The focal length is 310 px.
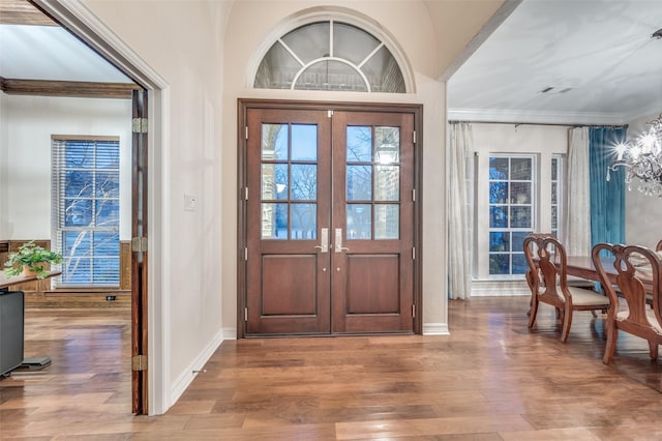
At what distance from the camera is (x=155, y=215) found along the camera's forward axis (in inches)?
76.9

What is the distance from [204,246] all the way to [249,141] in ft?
3.93

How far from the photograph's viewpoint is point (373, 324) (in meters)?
3.28

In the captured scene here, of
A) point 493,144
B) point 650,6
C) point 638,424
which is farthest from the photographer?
point 493,144

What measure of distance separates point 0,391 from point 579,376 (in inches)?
171

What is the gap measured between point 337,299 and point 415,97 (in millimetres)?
2300

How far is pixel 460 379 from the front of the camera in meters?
2.37

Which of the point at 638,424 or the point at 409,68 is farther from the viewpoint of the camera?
the point at 409,68

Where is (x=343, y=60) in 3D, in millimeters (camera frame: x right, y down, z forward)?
(141, -1738, 3342)

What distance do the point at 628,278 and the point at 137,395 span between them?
371 cm

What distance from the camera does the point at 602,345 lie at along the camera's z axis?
3016mm

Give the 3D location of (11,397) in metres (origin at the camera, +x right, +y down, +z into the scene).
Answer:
(-2.24, 1.24, 2.16)

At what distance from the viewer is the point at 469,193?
5047mm

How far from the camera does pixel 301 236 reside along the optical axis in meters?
3.26

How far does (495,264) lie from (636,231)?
236 centimetres

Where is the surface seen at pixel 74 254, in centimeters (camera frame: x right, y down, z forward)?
(-369, 48, 443)

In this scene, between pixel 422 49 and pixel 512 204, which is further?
pixel 512 204

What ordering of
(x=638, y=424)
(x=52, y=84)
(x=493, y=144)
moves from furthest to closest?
(x=493, y=144) → (x=52, y=84) → (x=638, y=424)

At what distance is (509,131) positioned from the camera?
202 inches

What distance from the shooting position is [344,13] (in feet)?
10.7

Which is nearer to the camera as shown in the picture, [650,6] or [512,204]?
[650,6]

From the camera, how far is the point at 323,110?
3.24 metres

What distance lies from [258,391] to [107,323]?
2688 mm
